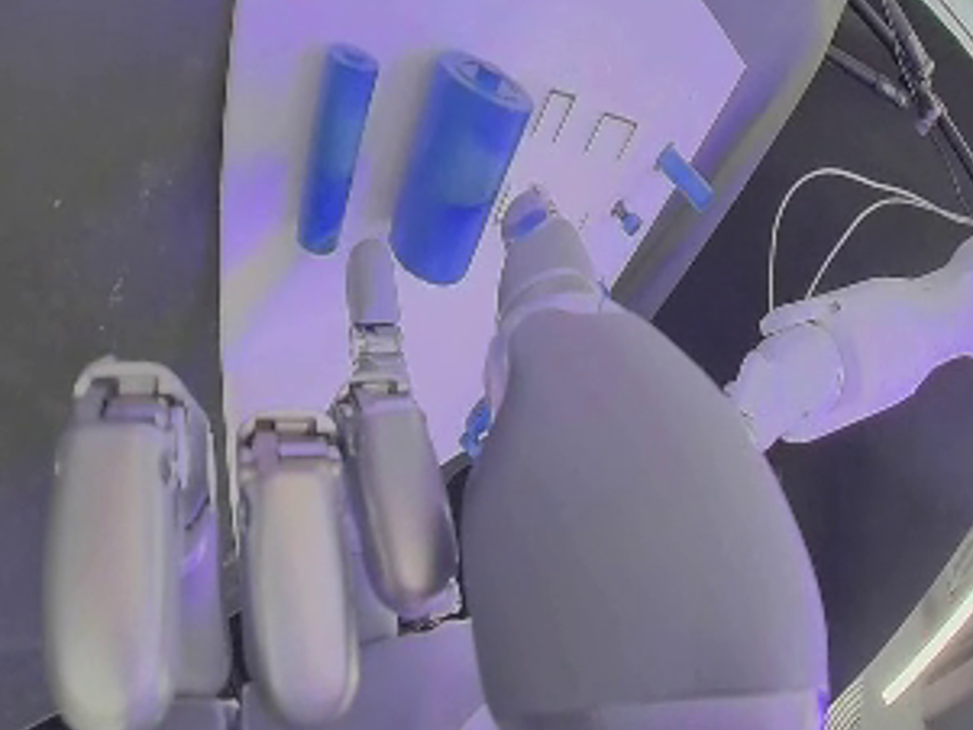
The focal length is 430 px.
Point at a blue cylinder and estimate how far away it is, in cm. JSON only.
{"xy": [473, 121], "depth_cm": 11.7}
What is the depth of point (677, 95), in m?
0.247
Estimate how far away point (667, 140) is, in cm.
28.3
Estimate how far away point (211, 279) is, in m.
0.129
